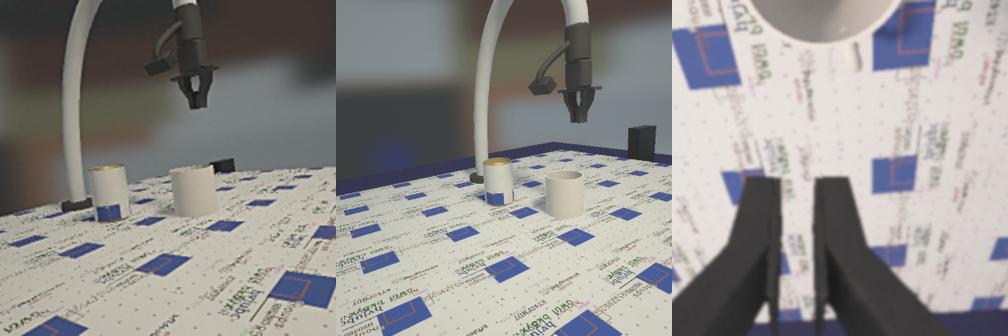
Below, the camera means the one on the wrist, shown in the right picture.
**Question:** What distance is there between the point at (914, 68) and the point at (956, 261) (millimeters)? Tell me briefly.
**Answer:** Best guess: 316 mm.

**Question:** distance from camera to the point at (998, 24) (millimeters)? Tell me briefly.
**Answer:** Roughly 282 mm.

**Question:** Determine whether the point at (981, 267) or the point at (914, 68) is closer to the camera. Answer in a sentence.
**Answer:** The point at (914, 68) is closest.

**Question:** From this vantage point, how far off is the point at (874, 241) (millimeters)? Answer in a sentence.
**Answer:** It's 477 mm away.

